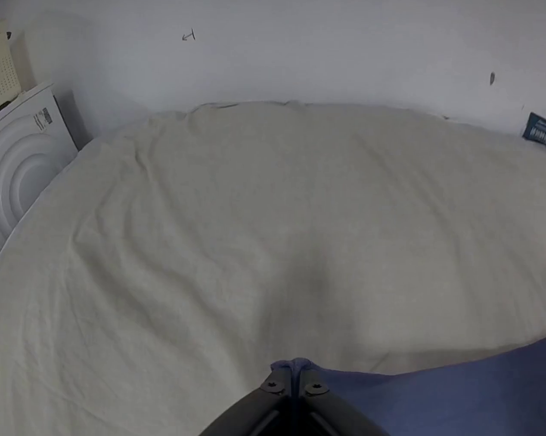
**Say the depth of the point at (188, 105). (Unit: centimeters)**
Depth: 80.9 centimeters.

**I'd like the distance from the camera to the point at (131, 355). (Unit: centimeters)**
That's 19.1 centimeters.

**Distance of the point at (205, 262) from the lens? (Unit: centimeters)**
Close to 26.3 centimeters.

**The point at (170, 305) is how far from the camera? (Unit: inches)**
Estimated at 8.9 inches.

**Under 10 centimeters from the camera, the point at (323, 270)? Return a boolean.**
False

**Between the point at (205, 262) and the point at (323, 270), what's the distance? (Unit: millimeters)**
It's about 129 millimeters.

